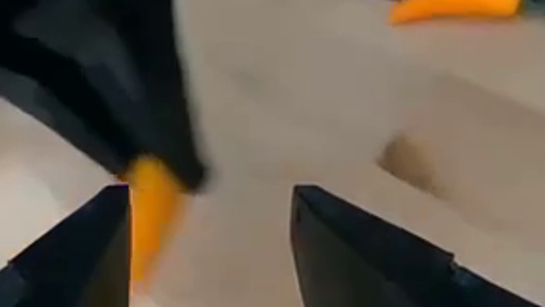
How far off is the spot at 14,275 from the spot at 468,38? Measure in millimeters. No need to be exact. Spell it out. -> two hundred twenty-five millimetres
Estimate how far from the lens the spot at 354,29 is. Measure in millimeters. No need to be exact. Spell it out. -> two hundred eighty millimetres
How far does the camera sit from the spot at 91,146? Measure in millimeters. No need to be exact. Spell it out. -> one hundred seventy-six millimetres
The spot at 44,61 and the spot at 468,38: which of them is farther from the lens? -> the spot at 468,38
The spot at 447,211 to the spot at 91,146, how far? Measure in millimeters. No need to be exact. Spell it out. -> one hundred twenty-three millimetres
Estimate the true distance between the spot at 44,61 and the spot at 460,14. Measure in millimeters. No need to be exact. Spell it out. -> one hundred seventy-two millimetres
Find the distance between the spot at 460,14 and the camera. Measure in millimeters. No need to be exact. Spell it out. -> two hundred sixty-two millimetres
